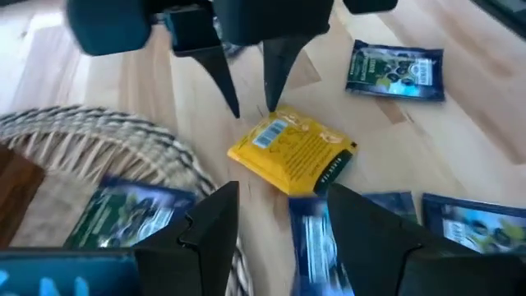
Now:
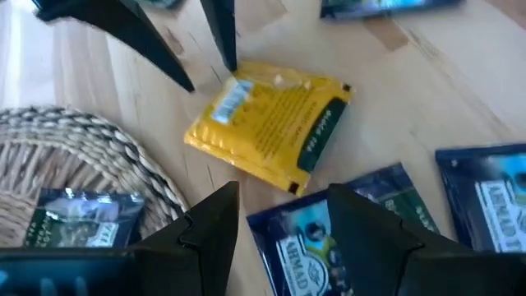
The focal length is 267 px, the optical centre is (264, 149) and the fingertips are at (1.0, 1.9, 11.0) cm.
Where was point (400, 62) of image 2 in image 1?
[398, 133]
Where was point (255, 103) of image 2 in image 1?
[287, 139]
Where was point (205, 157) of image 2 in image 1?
[245, 171]
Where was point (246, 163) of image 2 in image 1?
[277, 181]
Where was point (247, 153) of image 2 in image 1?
[278, 173]
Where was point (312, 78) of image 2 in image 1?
[330, 132]
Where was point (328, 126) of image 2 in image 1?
[338, 167]
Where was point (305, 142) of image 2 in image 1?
[320, 176]
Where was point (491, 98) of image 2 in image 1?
[457, 169]
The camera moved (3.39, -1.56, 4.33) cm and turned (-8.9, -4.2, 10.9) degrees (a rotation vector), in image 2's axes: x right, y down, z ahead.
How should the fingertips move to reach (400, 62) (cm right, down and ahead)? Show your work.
Match in image 1: (398, 133)
Lens distortion: small
Corrected for the turn = (398, 133) rotated by (8.9, 4.2, -10.9) degrees = (418, 60)
Disparity in x = 418 - 400 = 18 px
Pixels from centre = 418 - 264 = 154 px
Depth = (focal length * move right - pixels from centre * move ahead) / disparity = (267 * 3.39 - 154 * 4.33) / 18 = (905.13 - 666.82) / 18 = 238.31 / 18 = 13.2 cm
Right of the camera = (x - centre x) * depth / focal length = (400 - 264) * 13.2 / 267 = 6.7 cm
Down from the camera = (y - centre y) * depth / focal length = (62 - 149) * 13.2 / 267 = -4.3 cm
From the fingertips = (right, down, depth) - fingertips = (6.7, -4.3, 13.2) - (1.0, 1.9, 11.0) = (5.7, -6.2, 2.2) cm
Between the fingers? no
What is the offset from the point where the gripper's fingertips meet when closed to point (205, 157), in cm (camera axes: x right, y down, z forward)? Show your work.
Match in image 1: (245, 171)
Lens distortion: small
Corrected for the turn = (245, 171) rotated by (8.9, 4.2, -10.9) degrees = (265, 131)
Disparity in x = 265 - 205 = 60 px
Pixels from centre = 265 - 264 = 1 px
Depth = (focal length * move right - pixels from centre * move ahead) / disparity = (267 * 3.39 - 1 * 4.33) / 60 = (905.13 - 4.33) / 60 = 900.8 / 60 = 15.0 cm
Right of the camera = (x - centre x) * depth / focal length = (205 - 264) * 15.0 / 267 = -3.3 cm
Down from the camera = (y - centre y) * depth / focal length = (157 - 149) * 15.0 / 267 = 0.4 cm
From the fingertips = (right, down, depth) - fingertips = (-3.3, 0.4, 15.0) - (1.0, 1.9, 11.0) = (-4.3, -1.5, 4.0) cm
Between the fingers? no
